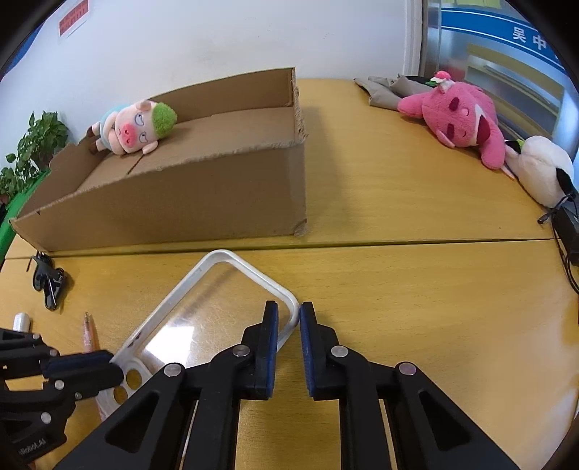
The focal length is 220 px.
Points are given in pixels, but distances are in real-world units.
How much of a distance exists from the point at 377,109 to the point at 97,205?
50.2 centimetres

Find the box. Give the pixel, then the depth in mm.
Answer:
(181,203), 134 mm

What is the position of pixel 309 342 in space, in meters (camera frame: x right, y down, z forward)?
(0.010, 0.037, 0.084)

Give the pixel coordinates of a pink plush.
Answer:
[460,119]

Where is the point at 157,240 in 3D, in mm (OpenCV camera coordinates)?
(-109, -8, 168)

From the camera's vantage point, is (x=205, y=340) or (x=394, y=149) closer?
(x=205, y=340)

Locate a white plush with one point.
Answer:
[543, 170]

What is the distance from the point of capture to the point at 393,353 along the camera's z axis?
0.375ft

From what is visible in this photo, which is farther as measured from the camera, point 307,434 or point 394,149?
point 394,149

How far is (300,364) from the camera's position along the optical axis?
0.12 m

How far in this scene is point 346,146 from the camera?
261 millimetres

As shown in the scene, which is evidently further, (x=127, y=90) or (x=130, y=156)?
(x=127, y=90)

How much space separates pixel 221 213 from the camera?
5.72 inches

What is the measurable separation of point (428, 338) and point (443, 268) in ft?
0.20

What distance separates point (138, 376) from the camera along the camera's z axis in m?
0.10

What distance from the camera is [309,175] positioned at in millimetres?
222

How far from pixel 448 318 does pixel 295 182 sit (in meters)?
0.14

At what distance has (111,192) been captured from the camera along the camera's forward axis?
117 mm

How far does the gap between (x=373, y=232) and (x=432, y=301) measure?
2.84 inches

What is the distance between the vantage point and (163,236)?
16.4cm
